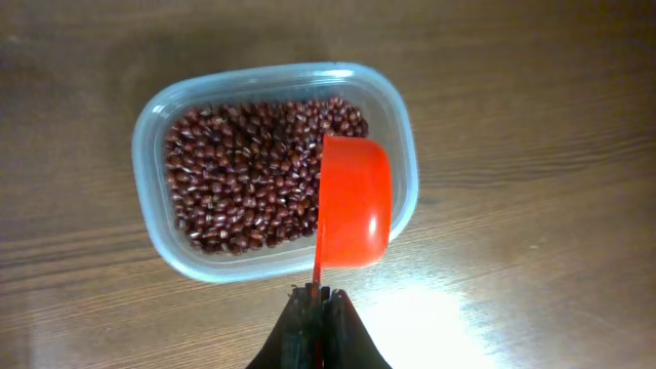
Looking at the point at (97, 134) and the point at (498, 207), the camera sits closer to the point at (97, 134).
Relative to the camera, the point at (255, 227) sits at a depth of 20.8 cm.
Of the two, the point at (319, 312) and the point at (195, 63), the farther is the point at (195, 63).
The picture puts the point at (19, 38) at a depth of 22.6 cm.
